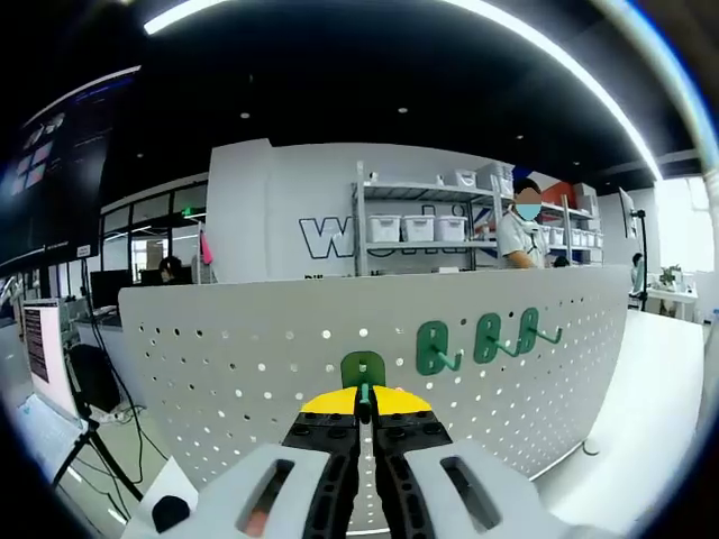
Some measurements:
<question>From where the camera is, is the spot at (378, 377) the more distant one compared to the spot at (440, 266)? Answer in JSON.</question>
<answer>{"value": false}</answer>
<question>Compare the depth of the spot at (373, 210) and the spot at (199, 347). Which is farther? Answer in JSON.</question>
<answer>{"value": "spot at (373, 210)"}</answer>
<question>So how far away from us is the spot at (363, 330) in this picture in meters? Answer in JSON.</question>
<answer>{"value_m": 0.164}</answer>
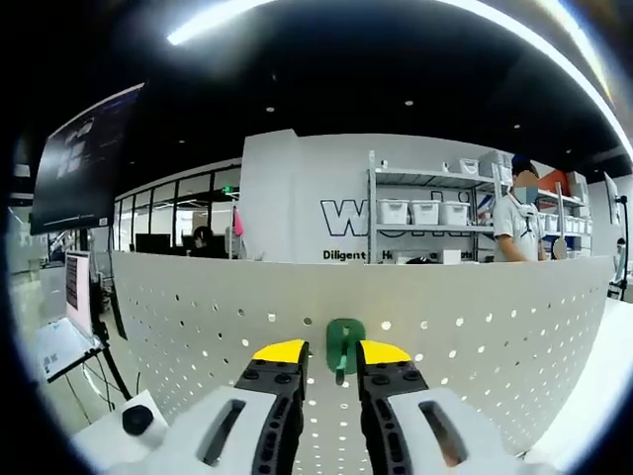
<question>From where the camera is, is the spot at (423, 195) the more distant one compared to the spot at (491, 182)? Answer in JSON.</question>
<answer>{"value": true}</answer>
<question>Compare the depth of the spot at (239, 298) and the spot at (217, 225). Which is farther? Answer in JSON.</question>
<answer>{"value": "spot at (217, 225)"}</answer>
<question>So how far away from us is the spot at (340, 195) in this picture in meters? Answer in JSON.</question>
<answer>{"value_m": 2.612}</answer>
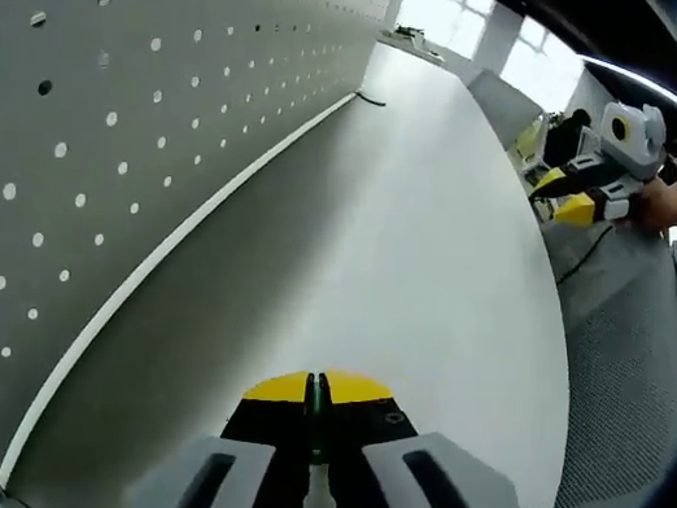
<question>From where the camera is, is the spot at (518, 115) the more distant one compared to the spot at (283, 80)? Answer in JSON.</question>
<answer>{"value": true}</answer>
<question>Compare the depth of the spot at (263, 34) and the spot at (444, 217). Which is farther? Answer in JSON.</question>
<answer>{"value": "spot at (444, 217)"}</answer>
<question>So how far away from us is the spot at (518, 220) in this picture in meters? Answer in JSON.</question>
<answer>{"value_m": 0.335}</answer>
